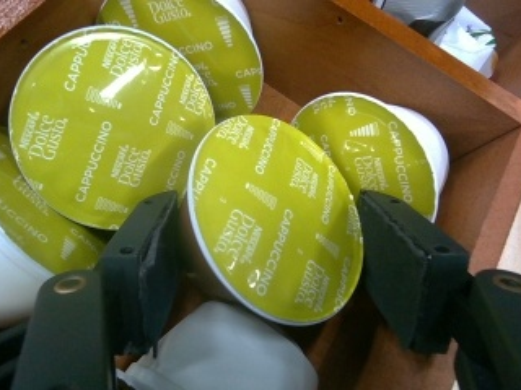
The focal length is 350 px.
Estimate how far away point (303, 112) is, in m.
0.110
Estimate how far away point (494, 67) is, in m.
0.128
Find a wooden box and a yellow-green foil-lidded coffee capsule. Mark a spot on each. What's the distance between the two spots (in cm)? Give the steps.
Wooden box: at (336, 46), depth ≈ 11.1 cm
Yellow-green foil-lidded coffee capsule: at (113, 117), depth ≈ 9.1 cm
Difference across the image ≈ 6.9 cm
Depth difference = 11.1 - 9.1 = 2.0 cm
Distance = sqrt(difference across the image^2 + depth difference^2) = sqrt(6.9^2 + 2.0^2) = 7.2 cm
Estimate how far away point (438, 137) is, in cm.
10.4
